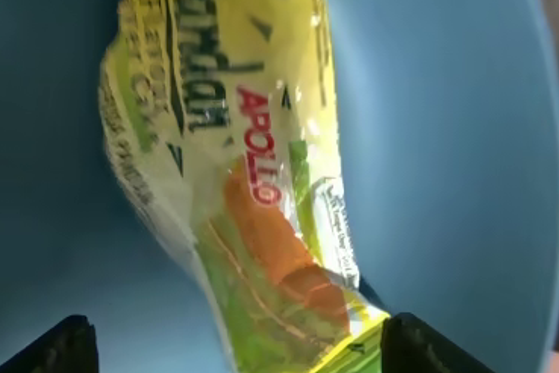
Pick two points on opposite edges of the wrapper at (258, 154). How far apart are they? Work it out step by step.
Physical size: about 4.6 cm
Endpoints: (119, 178), (337, 142)
Size in pixels = sqrt((337 - 119)^2 + (178 - 142)^2) = 221 px
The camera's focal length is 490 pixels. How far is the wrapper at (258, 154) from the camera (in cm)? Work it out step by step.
Depth = focal length * physical size / size in pixels = 490 * 4.6 / 221 = 10.2 cm
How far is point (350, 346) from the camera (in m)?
0.095
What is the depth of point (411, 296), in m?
0.132
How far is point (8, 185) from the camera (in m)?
0.111
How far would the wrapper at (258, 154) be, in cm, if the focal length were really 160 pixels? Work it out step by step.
Depth = focal length * physical size / size in pixels = 160 * 4.6 / 221 = 3.3 cm
